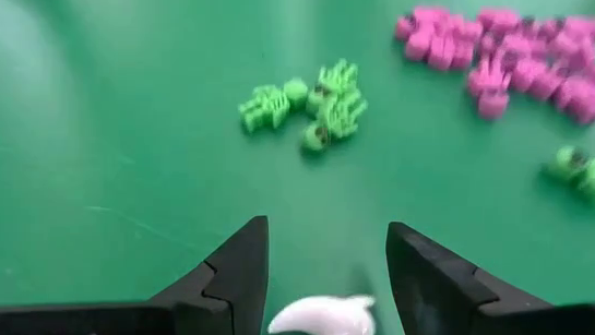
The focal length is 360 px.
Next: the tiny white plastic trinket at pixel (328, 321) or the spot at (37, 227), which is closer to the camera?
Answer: The tiny white plastic trinket at pixel (328, 321)
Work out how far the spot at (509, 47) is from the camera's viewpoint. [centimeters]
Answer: Around 19.4 cm
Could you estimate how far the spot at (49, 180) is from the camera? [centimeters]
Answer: Around 15.1 cm
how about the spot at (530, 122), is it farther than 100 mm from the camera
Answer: Yes
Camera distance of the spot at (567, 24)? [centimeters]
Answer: Around 20.8 cm
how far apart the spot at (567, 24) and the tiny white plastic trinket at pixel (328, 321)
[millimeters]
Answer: Around 221 mm
